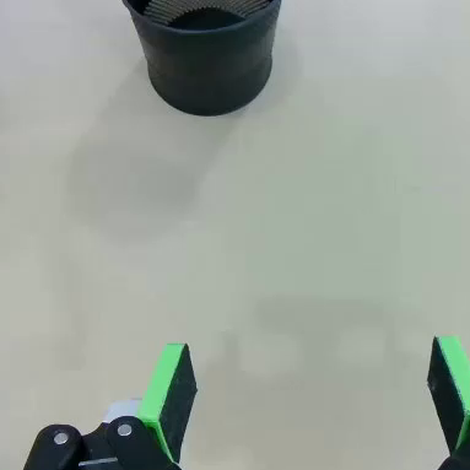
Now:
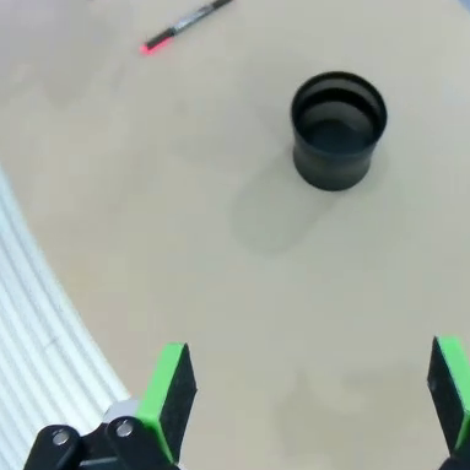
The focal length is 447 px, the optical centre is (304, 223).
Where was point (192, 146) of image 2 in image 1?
[5, 99]
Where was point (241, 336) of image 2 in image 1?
[132, 373]
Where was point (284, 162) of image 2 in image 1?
[138, 88]
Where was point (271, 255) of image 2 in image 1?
[147, 235]
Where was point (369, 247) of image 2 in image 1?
[298, 187]
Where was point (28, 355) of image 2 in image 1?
out of view
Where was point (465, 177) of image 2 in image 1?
[415, 60]
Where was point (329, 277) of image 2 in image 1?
[245, 249]
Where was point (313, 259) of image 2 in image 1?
[213, 225]
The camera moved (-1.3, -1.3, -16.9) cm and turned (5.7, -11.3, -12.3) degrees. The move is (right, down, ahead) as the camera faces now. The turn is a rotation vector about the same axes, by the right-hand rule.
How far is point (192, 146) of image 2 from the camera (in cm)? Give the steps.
In image 1: (5, 99)
Lens distortion: too large to triangulate
Depth by eye ≈ 46.8 cm
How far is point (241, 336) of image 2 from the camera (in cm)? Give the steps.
In image 1: (132, 373)
Lens distortion: too large to triangulate
Depth by eye ≈ 42.5 cm
